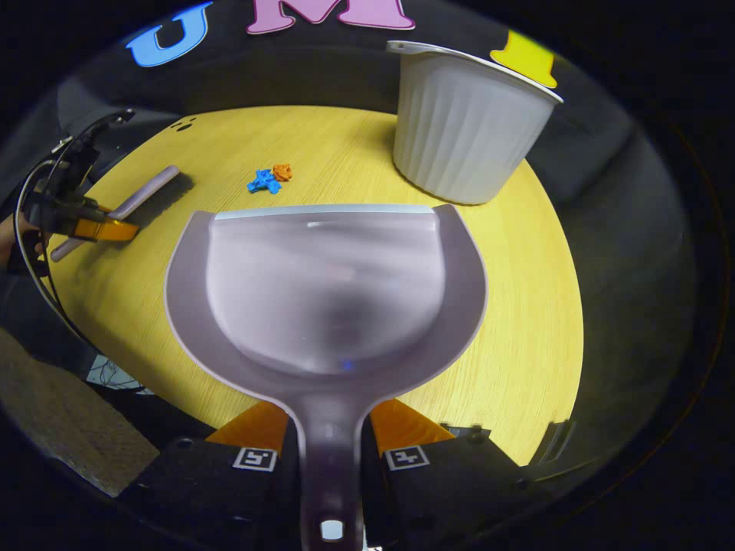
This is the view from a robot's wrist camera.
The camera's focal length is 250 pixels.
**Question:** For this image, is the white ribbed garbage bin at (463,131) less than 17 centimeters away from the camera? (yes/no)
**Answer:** no

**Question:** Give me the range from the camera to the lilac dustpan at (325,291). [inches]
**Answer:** roughly 7.1 inches

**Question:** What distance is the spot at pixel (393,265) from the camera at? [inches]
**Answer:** roughly 7.5 inches

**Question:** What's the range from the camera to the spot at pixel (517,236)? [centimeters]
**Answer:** roughly 31.2 centimeters

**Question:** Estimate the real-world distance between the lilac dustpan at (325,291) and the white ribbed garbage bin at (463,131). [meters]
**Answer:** roughly 0.242 meters

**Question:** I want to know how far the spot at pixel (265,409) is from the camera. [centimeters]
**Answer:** roughly 10.2 centimeters

